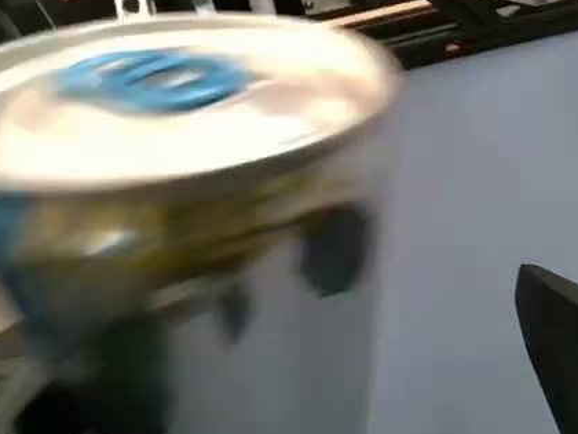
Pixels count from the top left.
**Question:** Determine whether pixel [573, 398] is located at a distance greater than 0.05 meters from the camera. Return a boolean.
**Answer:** true

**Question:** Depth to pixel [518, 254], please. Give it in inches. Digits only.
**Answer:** 7.5

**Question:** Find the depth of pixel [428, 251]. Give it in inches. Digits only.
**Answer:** 8.2

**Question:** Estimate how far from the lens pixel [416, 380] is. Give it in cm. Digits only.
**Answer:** 16.5

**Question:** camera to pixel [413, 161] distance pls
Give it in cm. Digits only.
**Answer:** 26.5

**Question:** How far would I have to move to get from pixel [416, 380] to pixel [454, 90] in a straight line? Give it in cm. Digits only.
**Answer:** 22.5

